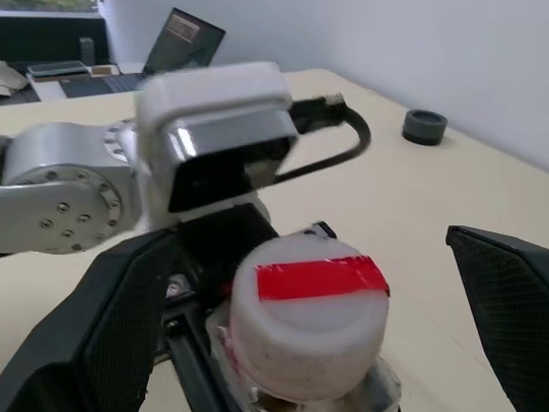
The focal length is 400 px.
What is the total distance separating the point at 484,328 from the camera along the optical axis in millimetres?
87

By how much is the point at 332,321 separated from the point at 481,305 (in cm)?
3.3

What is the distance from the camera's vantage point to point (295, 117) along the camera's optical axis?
145 mm

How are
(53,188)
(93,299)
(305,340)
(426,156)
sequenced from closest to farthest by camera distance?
(93,299), (305,340), (53,188), (426,156)

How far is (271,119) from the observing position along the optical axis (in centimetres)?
12.3

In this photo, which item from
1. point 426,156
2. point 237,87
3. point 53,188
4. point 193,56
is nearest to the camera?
point 237,87

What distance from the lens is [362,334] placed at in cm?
9.0

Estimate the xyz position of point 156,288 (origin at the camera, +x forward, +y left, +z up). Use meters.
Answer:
(0.085, 0.025, -0.018)

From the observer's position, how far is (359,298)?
9.4cm

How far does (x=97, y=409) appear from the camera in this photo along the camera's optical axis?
61 mm

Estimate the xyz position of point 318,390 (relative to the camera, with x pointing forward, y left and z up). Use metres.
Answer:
(0.092, -0.010, -0.043)

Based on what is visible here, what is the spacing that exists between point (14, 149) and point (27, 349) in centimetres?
16.9

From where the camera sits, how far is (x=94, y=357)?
0.198 feet

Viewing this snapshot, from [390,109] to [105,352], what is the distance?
77.8 cm

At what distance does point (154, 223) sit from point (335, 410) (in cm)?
9.6

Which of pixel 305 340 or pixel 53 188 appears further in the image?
pixel 53 188

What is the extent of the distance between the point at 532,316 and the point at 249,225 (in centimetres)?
10.3

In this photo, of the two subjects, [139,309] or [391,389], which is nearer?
[139,309]

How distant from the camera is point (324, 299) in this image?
9.3 cm

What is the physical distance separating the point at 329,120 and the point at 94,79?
1.088 m

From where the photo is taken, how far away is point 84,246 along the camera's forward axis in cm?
21.4

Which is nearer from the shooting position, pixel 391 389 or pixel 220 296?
pixel 391 389

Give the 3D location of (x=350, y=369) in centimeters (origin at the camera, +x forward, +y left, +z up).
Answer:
(9.1, -1.7, -3.7)
